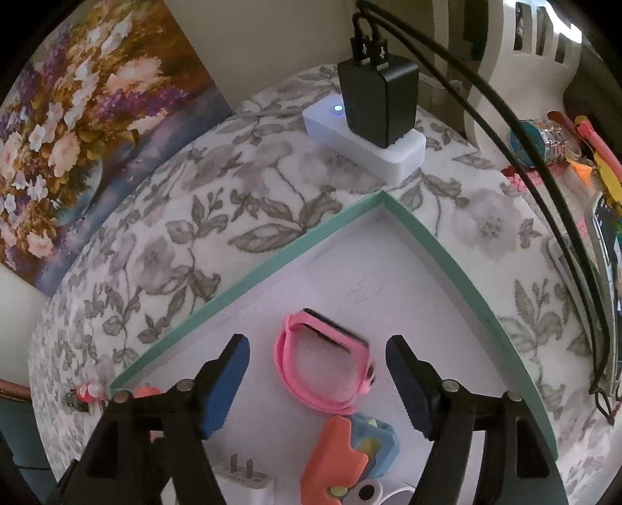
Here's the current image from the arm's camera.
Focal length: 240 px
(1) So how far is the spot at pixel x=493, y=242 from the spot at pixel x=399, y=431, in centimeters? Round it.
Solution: Best guess: 15cm.
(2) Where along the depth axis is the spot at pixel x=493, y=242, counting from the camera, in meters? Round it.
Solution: Looks like 0.14m.
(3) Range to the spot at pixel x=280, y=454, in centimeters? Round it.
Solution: Looks like 12cm.
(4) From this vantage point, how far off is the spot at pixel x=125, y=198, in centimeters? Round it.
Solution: It's about 28cm away.
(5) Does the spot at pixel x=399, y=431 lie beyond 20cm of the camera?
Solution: no
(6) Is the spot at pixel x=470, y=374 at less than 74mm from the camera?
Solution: no
